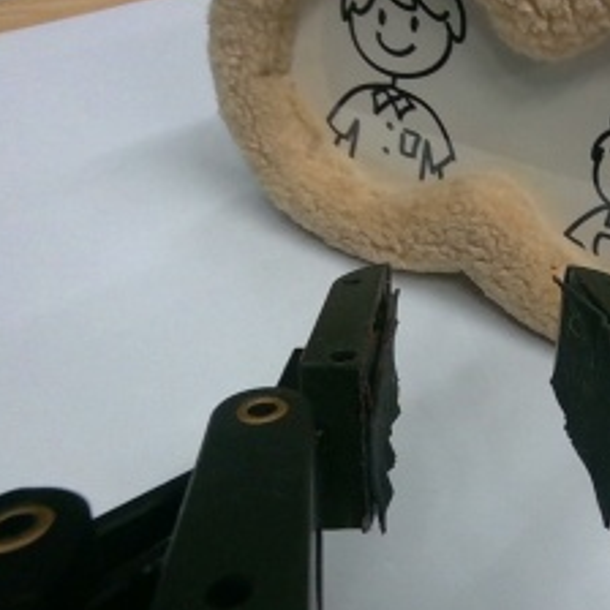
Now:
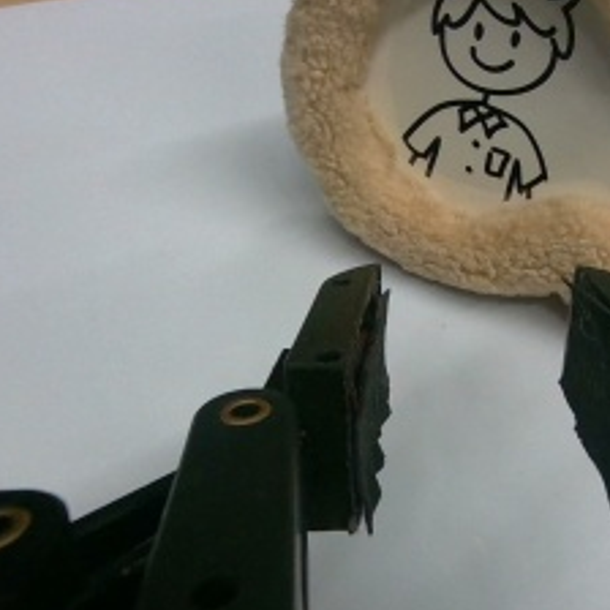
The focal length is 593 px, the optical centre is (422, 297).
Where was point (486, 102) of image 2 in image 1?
[394, 85]
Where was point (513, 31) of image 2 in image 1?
[411, 16]
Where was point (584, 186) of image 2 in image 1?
[488, 166]
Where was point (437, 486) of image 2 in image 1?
hidden
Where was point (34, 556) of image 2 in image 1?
on the gripper
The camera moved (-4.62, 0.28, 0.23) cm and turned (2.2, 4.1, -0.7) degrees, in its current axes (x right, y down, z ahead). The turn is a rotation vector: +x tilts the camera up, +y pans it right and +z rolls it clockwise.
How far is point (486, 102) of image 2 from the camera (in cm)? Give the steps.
Match in image 1: (394, 85)
Lens distortion: small
With the camera's turn undone = (394, 85) rotated by (-2.2, -4.1, 0.7) degrees = (354, 109)
Parallax in x = 354 − 486 = -132 px
Pixels from centre = 354 − 422 = -68 px
Depth = (focal length × move right − pixels from centre × move ahead) / parallax = (593 × (-4.62) − (-68) × 0.23) / (-132) = (-2739.66 − (-15.64)) / (-132) = -2724.02 / (-132) = 20.6 cm
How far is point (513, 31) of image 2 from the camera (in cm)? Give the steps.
Match in image 1: (411, 16)
Lens distortion: small
With the camera's turn undone = (411, 16) rotated by (-2.2, -4.1, 0.7) degrees = (372, 42)
Parallax in x = 372 − 513 = -141 px
Pixels from centre = 372 − 422 = -50 px
Depth = (focal length × move right − pixels from centre × move ahead) / parallax = (593 × (-4.62) − (-50) × 0.23) / (-141) = (-2739.66 − (-11.5)) / (-141) = -2728.16 / (-141) = 19.3 cm
